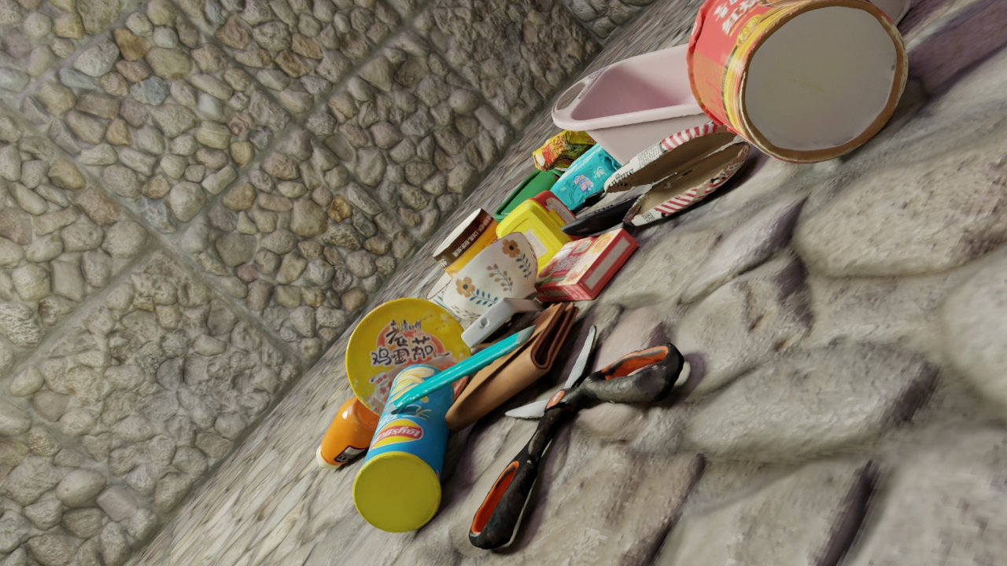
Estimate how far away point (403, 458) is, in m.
0.65
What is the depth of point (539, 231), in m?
0.85
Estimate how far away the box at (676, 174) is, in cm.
68.4
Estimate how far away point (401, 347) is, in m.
0.79
